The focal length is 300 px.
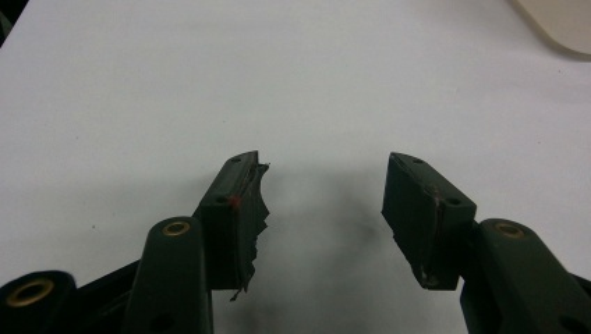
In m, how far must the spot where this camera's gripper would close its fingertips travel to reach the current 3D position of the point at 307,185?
0.010

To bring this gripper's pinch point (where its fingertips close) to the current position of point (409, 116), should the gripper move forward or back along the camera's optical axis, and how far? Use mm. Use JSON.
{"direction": "forward", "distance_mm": 28}

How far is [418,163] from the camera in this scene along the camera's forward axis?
9.0 centimetres

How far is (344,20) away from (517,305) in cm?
17.2

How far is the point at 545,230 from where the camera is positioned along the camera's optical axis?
11.4cm

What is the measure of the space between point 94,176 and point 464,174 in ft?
0.497

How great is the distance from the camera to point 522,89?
0.152 meters

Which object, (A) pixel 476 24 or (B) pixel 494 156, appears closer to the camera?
(B) pixel 494 156

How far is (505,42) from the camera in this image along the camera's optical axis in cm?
17.2

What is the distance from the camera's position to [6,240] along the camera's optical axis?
0.106 meters

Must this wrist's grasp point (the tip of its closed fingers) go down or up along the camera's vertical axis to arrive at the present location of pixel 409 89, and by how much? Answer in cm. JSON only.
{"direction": "up", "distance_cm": 4.6}

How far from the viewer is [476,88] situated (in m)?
0.152

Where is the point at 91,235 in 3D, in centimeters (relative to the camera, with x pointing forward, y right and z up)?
(10.9, -7.4, -2.5)

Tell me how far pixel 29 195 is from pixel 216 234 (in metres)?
0.097

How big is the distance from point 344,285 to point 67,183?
0.372 feet

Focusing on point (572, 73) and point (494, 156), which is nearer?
point (494, 156)

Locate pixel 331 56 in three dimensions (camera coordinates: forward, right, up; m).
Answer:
(0.161, 0.019, 0.059)

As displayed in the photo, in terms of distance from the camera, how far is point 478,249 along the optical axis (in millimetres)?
62

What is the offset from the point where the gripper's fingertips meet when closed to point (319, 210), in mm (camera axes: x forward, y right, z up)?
(3, 0, -9)

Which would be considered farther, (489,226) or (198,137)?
(198,137)

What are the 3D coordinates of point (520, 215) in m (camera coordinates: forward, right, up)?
(0.117, 0.088, -0.019)

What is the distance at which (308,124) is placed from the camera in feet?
0.449

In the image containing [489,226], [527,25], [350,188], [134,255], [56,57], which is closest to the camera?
[489,226]

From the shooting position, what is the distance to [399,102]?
0.145 meters

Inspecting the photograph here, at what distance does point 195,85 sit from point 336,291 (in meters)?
0.113

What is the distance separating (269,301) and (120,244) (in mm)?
54

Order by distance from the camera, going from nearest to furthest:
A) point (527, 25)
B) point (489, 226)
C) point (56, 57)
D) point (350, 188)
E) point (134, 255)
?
point (489, 226) → point (134, 255) → point (350, 188) → point (56, 57) → point (527, 25)
